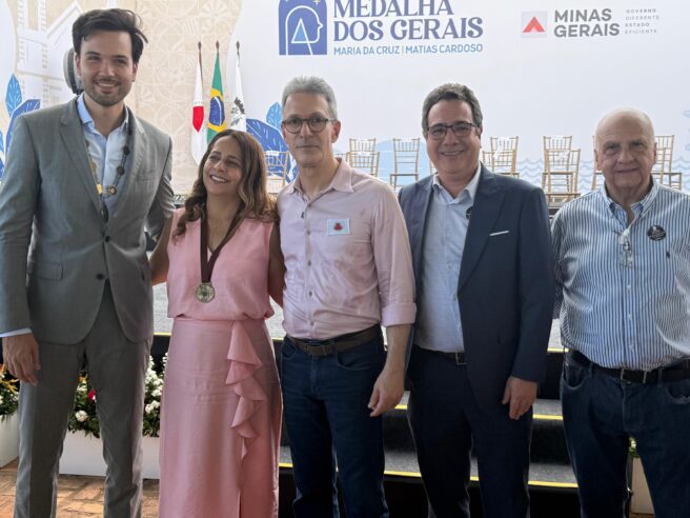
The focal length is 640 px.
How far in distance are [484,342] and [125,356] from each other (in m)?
1.11

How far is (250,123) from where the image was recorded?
9229 millimetres

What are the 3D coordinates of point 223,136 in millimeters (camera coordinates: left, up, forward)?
(375, 378, 1992)

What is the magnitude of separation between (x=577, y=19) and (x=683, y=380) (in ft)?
25.3

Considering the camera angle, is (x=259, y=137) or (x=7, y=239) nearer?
(x=7, y=239)

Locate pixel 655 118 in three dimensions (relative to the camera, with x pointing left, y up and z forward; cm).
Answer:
(-399, 180, 825)

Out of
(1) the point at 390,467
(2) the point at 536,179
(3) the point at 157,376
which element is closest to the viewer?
(1) the point at 390,467

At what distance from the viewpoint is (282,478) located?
2.66 metres

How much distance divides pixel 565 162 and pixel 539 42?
5.30 ft

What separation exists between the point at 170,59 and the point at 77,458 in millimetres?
7459

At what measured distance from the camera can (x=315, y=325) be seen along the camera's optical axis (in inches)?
72.7

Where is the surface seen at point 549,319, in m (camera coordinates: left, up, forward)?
(-0.57, -0.17, 1.78)

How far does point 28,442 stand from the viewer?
1.97 meters

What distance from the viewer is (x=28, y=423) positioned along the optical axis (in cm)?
197

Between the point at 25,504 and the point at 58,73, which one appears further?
the point at 58,73

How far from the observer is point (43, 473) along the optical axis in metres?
1.98

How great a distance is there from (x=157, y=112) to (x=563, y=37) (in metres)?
5.76

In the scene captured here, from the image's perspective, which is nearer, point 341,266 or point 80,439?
point 341,266

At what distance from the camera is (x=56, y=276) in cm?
194

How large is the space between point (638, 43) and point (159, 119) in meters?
6.63

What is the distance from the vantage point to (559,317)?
2.15 m

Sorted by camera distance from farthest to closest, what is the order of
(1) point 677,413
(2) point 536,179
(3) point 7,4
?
(2) point 536,179, (3) point 7,4, (1) point 677,413

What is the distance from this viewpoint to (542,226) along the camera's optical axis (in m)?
1.80
